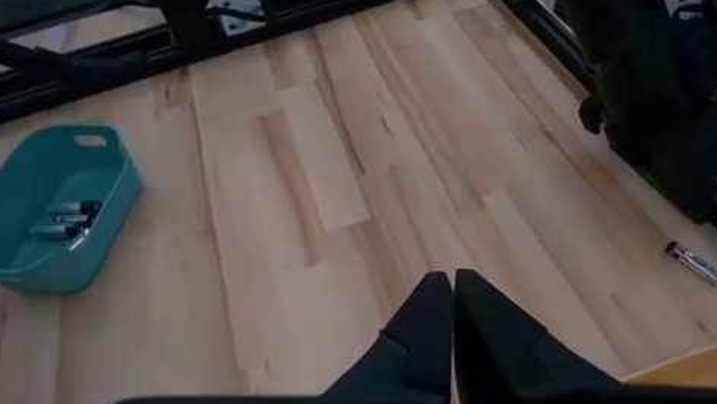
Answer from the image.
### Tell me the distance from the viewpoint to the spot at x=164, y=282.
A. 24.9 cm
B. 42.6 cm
B. 42.6 cm

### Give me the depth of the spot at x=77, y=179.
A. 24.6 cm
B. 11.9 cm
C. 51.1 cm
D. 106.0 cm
C. 51.1 cm

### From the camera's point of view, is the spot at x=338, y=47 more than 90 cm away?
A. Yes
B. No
B. No

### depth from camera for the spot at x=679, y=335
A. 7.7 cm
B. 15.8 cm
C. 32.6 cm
C. 32.6 cm

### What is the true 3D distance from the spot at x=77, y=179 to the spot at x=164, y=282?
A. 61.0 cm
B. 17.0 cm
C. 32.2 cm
B. 17.0 cm

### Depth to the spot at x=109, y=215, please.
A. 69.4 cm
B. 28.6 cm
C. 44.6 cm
C. 44.6 cm

